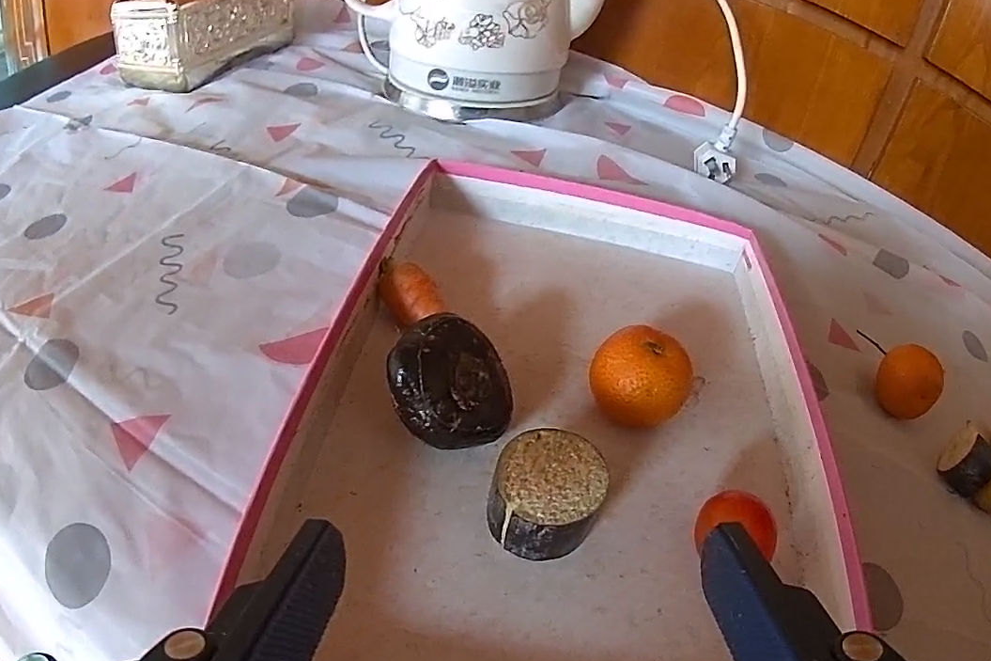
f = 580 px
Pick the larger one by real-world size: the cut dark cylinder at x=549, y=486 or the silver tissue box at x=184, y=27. The silver tissue box
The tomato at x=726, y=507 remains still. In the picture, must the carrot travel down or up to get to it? Down
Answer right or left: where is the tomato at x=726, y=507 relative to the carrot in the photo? Right
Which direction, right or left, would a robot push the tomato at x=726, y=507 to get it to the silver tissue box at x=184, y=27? Left
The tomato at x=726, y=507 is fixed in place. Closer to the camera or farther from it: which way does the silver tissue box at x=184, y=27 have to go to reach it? Closer
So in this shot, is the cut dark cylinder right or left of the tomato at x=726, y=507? Left
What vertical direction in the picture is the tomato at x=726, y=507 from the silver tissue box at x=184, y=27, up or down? Down
